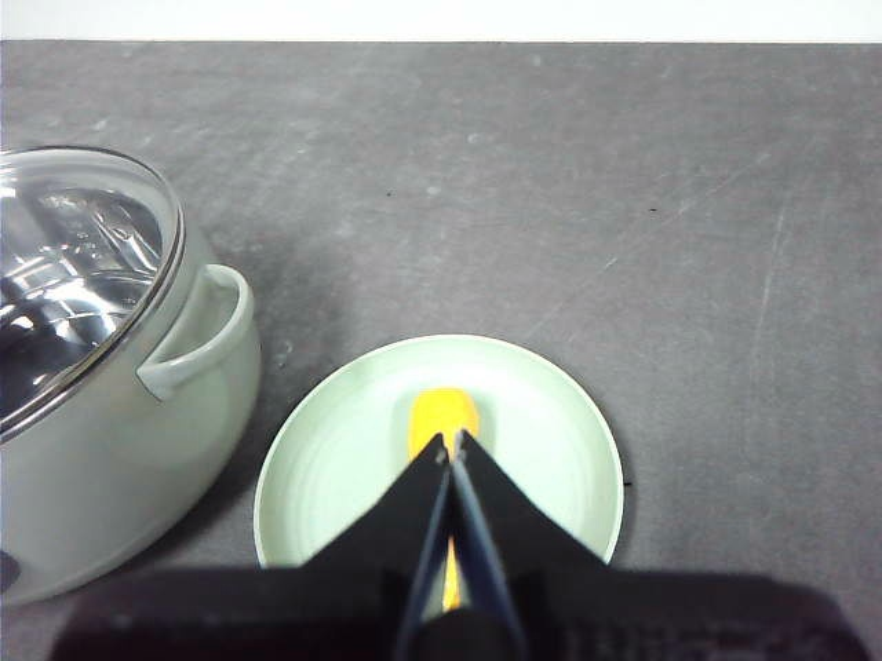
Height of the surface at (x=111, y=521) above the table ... 6.2 cm
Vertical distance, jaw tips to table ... 21.4 cm
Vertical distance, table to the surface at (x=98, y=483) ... 8.6 cm
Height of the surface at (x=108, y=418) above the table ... 11.2 cm
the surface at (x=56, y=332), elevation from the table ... 3.2 cm
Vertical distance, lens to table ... 33.1 cm
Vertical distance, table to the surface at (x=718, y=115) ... 0.0 cm
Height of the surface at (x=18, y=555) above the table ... 7.0 cm
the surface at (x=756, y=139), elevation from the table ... 0.0 cm
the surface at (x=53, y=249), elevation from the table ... 8.3 cm
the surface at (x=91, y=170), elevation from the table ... 12.7 cm
